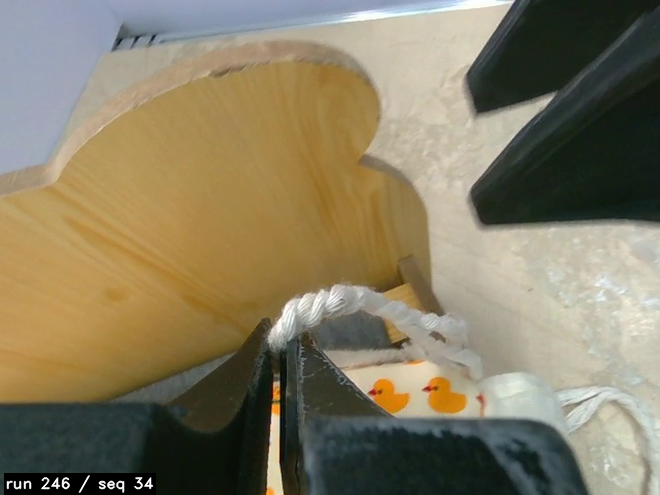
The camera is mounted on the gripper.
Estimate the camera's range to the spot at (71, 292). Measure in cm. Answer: About 17.3 centimetres
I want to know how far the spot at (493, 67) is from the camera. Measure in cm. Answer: About 12.4 centimetres
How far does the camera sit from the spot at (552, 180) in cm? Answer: About 9.1 centimetres
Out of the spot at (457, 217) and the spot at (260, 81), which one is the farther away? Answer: The spot at (457, 217)
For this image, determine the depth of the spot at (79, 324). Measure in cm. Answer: About 19.6 centimetres
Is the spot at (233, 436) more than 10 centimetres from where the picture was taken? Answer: Nope
